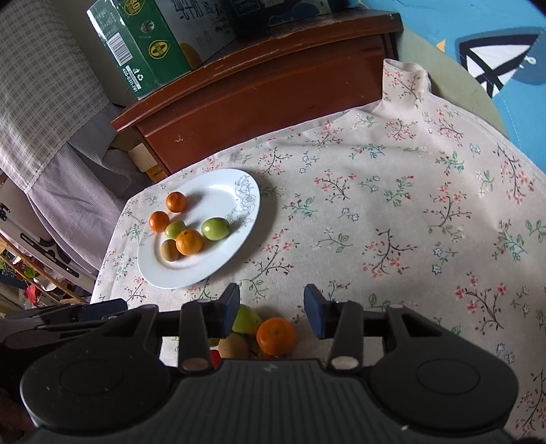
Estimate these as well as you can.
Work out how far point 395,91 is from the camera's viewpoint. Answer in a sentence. The range from the camera to point 395,91 is 12 in.
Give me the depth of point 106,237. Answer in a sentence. Point 106,237 has a depth from the camera of 25 in.
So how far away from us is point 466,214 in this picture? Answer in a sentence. The camera is separated from point 466,214 by 8 in.
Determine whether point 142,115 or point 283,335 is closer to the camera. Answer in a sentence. When point 142,115 and point 283,335 are compared by distance to the camera, the closer is point 283,335.
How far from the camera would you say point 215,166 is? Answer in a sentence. The camera sees point 215,166 at a depth of 17 in.
